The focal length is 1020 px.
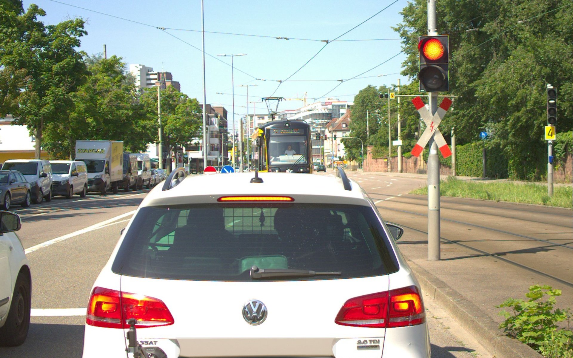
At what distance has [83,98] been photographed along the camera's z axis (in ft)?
180

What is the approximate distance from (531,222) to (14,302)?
625 inches

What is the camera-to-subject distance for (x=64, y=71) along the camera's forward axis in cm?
5584

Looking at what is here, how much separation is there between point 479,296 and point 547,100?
42575 millimetres

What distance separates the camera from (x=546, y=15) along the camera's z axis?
176 ft

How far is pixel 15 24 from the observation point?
33.0 m

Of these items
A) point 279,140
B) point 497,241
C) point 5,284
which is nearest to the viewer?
point 5,284

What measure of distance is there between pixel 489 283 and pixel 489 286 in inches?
12.4

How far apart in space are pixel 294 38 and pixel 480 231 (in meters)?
16.7

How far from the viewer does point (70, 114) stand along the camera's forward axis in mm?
55441

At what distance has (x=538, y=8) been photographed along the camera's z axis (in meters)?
52.4

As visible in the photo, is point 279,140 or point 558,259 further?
point 279,140

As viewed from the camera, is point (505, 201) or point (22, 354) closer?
point (22, 354)

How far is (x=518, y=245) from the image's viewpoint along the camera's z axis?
16.2 meters

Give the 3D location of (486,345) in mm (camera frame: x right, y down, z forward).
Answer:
(1657, 1386, 8402)

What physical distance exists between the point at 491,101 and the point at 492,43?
3453 mm

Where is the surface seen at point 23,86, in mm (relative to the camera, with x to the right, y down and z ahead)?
(-11873, -3996, 46494)

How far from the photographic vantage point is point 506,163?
65.2 m

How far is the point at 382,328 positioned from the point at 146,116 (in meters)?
70.8

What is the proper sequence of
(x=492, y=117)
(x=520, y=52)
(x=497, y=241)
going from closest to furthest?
(x=497, y=241), (x=520, y=52), (x=492, y=117)

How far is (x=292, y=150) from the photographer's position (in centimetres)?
4914

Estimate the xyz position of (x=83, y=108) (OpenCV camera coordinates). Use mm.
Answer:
(-12628, -4168, 64283)

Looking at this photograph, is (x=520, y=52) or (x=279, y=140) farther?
(x=520, y=52)
